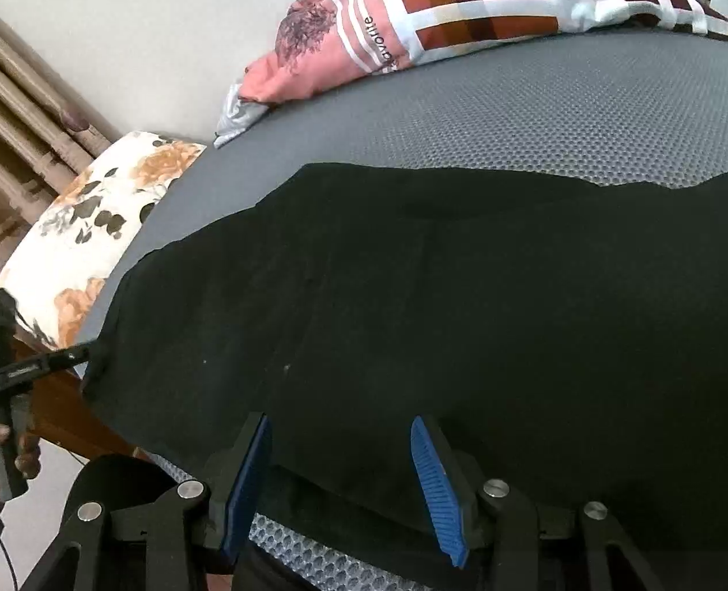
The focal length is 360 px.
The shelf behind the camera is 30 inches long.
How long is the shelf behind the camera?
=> 30 inches
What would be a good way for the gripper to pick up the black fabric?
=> Pinch it gently by an edge or a fold and lift slowly.
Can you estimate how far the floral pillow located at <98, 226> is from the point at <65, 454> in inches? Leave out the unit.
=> 34.2
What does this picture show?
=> It shows a gripper in front of a black cloth laid out on a grey mesh surface, with patterned fabrics behind it.
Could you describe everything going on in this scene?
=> A large piece of black fabric is spread over a grey mesh-textured surface, with a gripper's two blue-padded fingers in front of it. Behind it lie a white cushion with orange flowers and a pink, white and brown patterned bundle of fabric. At the left edge, a hand holds a dark device that reaches toward the cloth.
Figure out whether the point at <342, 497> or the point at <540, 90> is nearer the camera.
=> point at <342, 497>
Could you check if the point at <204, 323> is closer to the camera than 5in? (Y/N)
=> N.
